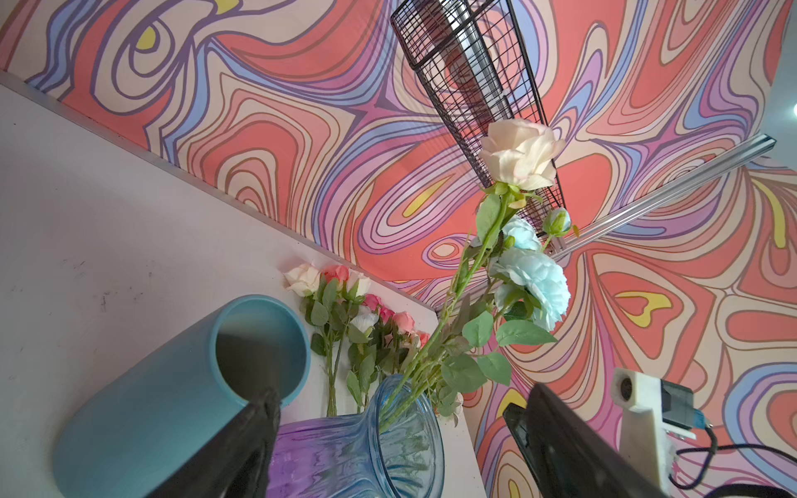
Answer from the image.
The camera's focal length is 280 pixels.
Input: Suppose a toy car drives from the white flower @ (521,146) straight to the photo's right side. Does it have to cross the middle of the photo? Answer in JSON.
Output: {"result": "no"}
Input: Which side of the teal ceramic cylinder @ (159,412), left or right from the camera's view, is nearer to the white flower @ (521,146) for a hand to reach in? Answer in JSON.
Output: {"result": "right"}
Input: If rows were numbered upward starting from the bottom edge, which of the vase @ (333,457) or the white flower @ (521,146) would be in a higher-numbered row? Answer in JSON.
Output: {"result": "the white flower"}
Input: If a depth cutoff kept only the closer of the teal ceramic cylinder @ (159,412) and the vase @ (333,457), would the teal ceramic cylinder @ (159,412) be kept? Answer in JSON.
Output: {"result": "yes"}
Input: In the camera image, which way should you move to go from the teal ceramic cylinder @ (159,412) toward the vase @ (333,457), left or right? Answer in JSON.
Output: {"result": "right"}
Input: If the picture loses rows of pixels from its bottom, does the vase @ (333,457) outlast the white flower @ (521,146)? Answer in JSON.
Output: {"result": "no"}
